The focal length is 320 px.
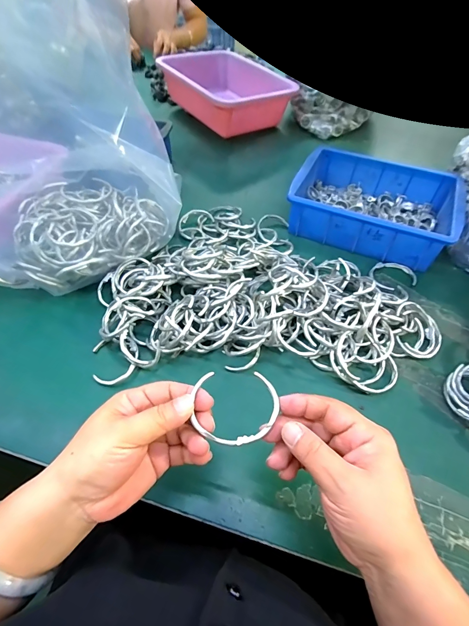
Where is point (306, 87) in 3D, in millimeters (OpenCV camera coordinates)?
(158, -495, 703)

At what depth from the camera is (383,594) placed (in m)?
0.197

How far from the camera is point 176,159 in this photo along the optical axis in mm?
675

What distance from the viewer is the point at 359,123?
721 mm

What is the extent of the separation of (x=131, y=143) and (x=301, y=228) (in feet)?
0.897

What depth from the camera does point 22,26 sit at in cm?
78.2

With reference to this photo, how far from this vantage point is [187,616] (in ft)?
0.563

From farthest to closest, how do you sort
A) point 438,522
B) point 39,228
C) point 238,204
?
point 238,204 > point 39,228 > point 438,522

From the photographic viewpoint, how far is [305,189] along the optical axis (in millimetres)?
540

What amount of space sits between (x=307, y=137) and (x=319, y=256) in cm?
38.4

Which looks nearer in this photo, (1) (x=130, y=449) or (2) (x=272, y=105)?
(1) (x=130, y=449)

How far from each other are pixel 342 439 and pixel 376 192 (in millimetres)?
497

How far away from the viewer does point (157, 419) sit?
0.227m

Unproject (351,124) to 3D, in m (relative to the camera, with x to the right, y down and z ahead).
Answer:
(0.263, -0.423, 0.719)

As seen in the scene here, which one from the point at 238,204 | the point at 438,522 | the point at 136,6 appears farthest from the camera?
the point at 136,6

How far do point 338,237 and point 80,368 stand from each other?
40.4cm

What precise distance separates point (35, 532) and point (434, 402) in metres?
0.386

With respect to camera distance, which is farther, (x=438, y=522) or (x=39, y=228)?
(x=39, y=228)

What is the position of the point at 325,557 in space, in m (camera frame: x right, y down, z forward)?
(0.080, 0.215, 0.282)

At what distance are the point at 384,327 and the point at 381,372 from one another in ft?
0.185

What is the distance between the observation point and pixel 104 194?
18.00 inches

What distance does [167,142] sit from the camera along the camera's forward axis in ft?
2.068

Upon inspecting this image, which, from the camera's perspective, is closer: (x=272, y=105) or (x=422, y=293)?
(x=422, y=293)
